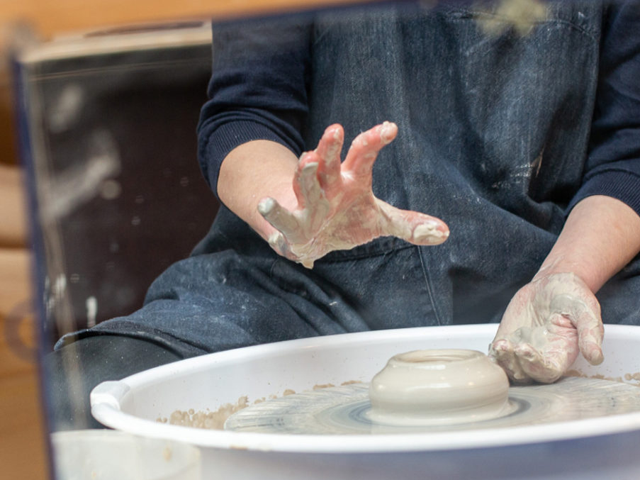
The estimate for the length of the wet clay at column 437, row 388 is 11 centimeters.
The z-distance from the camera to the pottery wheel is 87 centimeters.
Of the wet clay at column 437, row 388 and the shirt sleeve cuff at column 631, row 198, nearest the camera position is the wet clay.
